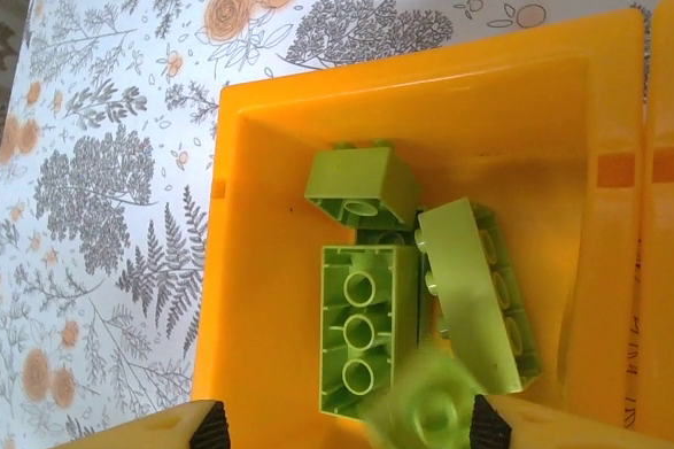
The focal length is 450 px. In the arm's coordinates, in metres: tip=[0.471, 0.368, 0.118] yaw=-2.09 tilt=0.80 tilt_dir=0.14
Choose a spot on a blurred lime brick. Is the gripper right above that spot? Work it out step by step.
Blurred lime brick: pixel (427, 415)
Where the gripper would land: (432, 388)
Gap right in the picture ≈ -0.002 m
Gap up in the picture ≈ -0.008 m
Picture right, in the arm's axes = (cos(yaw), sin(yaw)) = (cos(-2.09), sin(-2.09)) = (-0.496, -0.868)
Picture up, in the arm's axes = (-sin(yaw), cos(yaw)) = (0.868, -0.496)
Move = gap right * picture right + gap up * picture up = -0.002 * (-0.496, -0.868) + (-0.008) * (0.868, -0.496) = (-0.006, 0.006) m
Goal = tip + move = (0.471, 0.368) + (-0.006, 0.006) = (0.465, 0.374) m
Length of the move = sqrt((-0.006)^2 + 0.006^2) = 0.008 m
Lined up (within 0.02 m)? 0.008 < 0.02, so yes
